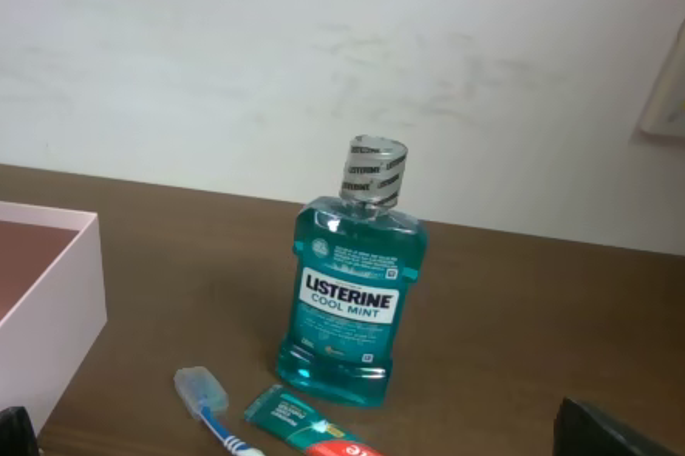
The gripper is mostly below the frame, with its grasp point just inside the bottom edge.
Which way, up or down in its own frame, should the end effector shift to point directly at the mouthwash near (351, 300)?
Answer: Down.
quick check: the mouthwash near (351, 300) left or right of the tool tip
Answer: Right.
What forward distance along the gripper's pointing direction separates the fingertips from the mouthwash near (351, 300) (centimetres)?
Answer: 18.6 cm.
